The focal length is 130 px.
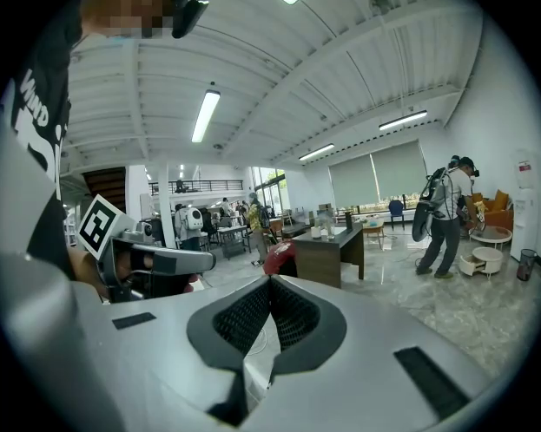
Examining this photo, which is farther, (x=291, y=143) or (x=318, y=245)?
(x=291, y=143)

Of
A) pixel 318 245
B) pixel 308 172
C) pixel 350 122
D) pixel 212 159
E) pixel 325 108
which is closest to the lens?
pixel 318 245

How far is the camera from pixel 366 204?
4233 mm

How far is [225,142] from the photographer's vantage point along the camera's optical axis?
286.9 centimetres

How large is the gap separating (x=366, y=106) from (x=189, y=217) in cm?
429.6

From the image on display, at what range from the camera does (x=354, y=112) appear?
2076 mm

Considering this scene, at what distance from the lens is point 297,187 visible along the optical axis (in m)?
6.06

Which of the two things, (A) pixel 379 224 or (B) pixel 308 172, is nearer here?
(A) pixel 379 224

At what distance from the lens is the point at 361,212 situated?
4424 millimetres

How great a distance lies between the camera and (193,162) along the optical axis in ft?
9.71

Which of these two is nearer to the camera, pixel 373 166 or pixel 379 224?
pixel 379 224

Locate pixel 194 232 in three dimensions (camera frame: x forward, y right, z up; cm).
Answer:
(245.9, -154.2, -33.7)

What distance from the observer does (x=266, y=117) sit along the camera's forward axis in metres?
2.21

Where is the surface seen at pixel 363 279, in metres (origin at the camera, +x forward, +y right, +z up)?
(1.392, 1.195, -0.837)

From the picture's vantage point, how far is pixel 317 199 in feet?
18.19

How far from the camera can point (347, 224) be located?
3.819ft

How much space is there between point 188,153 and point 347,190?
5565mm

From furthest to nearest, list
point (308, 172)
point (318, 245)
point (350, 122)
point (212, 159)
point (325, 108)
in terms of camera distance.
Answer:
point (308, 172) > point (212, 159) > point (350, 122) > point (325, 108) > point (318, 245)

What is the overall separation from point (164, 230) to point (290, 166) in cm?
476.3

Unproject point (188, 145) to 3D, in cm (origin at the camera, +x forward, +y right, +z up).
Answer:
(256.2, -193.9, 165.7)

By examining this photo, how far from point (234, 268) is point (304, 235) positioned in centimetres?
193.5

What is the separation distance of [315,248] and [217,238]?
3369 mm

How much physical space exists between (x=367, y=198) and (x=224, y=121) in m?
5.07
